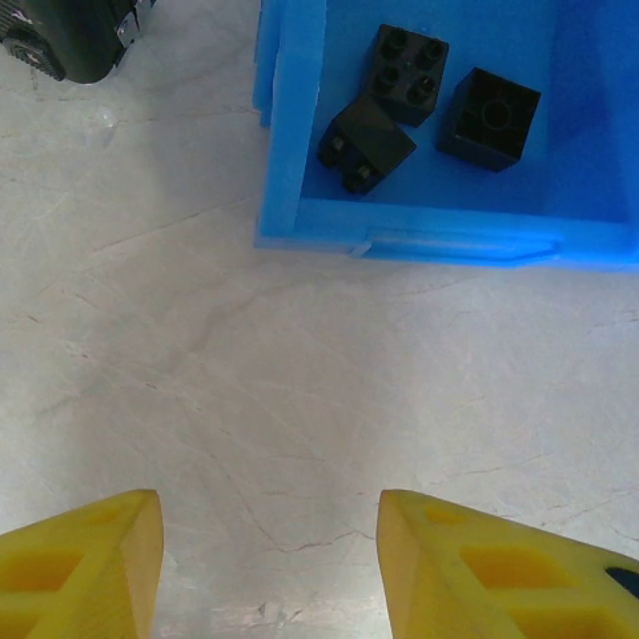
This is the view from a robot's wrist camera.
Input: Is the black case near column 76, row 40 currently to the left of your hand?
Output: yes
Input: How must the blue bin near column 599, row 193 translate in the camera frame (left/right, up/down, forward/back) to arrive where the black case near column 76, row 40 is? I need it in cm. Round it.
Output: 20 cm left, 5 cm up and 2 cm back
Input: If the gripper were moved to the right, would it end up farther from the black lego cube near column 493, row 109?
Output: no
